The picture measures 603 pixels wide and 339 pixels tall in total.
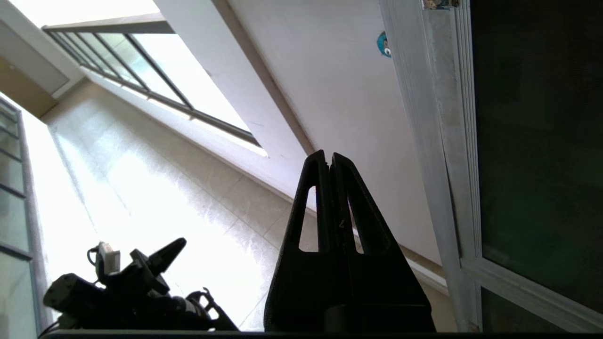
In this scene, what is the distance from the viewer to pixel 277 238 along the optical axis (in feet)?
5.999

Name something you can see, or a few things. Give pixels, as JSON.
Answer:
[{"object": "window", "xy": [155, 61]}]
